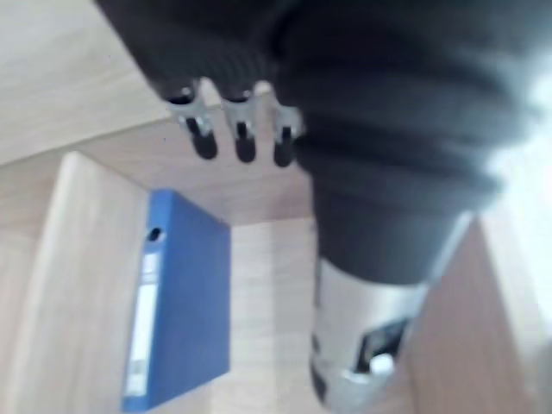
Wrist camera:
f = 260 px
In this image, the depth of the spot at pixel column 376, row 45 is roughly 4.6cm.
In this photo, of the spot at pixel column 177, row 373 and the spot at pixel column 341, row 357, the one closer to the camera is the spot at pixel column 341, row 357.
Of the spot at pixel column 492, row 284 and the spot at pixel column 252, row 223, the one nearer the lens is the spot at pixel column 492, row 284.
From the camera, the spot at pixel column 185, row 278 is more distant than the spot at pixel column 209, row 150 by 22.2cm.
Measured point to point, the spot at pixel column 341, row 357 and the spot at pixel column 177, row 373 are 33.6cm apart.
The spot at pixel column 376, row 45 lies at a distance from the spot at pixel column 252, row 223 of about 51.4cm.
